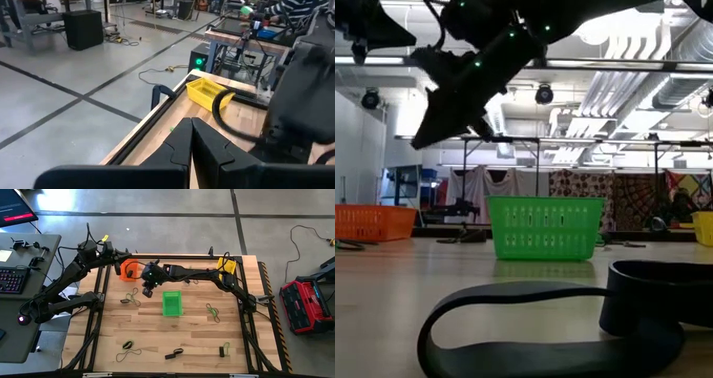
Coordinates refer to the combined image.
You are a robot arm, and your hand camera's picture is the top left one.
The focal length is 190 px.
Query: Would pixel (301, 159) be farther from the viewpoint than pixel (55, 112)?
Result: no
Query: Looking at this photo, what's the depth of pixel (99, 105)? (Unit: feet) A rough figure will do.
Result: 7 feet
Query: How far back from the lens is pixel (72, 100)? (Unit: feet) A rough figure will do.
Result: 7 feet
